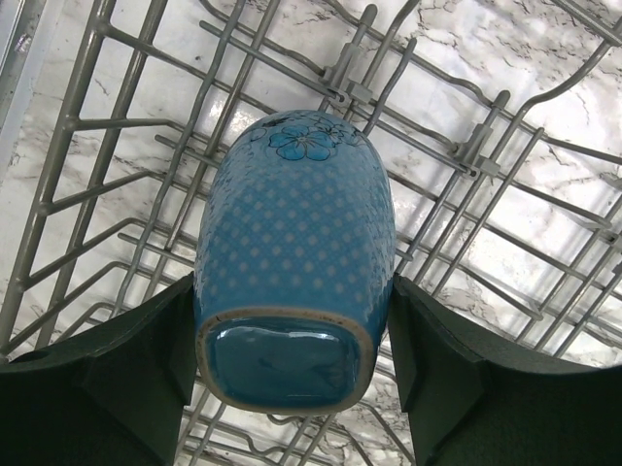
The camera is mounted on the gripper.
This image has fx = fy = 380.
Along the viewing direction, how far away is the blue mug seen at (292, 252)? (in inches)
4.3 inches
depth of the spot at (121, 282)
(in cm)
22.3 centimeters
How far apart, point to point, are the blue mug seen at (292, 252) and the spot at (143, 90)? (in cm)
14.0 centimeters
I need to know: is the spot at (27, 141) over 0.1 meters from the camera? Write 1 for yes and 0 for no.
1
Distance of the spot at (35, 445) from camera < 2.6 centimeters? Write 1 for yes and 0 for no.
0
